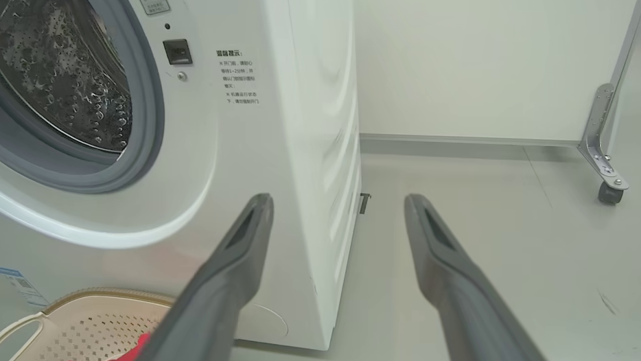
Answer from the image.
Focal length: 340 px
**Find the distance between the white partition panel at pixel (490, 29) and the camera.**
76.4 centimetres

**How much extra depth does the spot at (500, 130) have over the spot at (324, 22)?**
45.1 centimetres

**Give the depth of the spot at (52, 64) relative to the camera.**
59.2 centimetres

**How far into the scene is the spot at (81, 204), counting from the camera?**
43.2 centimetres

